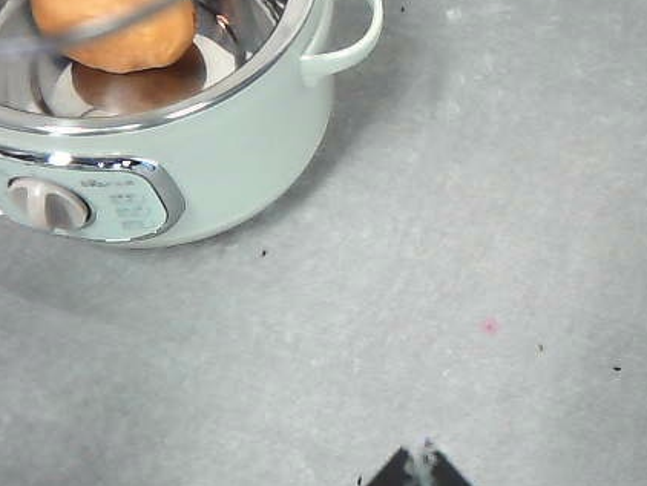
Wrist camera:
(1) If I add a logo on one half, which half keeps it off the knob, left or right?
Solution: right
(2) Suppose someone pokes the knob so it slides left in the picture; does it go away from the centre or toward the centre of the frame?
Solution: away from the centre
